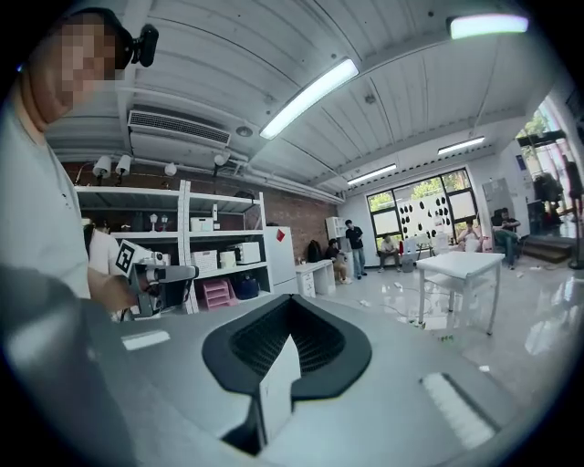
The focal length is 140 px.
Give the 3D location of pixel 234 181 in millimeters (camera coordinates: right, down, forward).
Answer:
(-1105, -902, 2374)

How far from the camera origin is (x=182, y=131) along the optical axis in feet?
3.721

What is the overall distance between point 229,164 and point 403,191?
199.76 inches

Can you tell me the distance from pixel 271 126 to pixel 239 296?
1.996m

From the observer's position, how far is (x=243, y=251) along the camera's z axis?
5.209 feet

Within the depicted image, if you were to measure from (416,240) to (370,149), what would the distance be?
2.874 m

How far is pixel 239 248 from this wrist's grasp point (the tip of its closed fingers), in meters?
1.663

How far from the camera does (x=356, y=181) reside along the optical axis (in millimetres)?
3101

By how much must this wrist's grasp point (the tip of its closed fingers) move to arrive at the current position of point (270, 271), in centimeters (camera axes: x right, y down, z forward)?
(-31.3, 50.8, 168.3)

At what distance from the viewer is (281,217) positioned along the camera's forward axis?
9.967 ft

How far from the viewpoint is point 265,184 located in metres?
2.626

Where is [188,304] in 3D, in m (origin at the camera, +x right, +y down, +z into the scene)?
(-1.017, 0.718, 1.038)

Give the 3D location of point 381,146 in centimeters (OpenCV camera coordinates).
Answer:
(181.7, -173.0, 233.5)

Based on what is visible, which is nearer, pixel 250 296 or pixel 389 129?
pixel 250 296

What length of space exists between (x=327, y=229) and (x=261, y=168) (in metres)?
2.685

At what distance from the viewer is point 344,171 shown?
3.027 m

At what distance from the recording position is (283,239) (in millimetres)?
2127

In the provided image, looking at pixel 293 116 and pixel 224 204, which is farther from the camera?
pixel 224 204

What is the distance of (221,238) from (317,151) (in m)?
2.320

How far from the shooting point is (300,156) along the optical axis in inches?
101.72

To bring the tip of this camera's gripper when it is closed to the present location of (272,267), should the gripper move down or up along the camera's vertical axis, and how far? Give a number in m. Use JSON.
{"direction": "down", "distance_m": 0.484}

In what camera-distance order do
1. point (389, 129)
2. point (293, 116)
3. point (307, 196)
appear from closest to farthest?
point (293, 116) → point (389, 129) → point (307, 196)

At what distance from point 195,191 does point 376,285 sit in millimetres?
3961

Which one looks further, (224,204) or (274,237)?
(274,237)

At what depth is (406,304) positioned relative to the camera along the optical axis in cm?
162.7

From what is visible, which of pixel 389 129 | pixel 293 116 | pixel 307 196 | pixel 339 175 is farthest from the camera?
pixel 307 196

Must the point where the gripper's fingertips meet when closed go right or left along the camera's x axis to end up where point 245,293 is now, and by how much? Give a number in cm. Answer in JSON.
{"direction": "left", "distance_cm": 57.4}
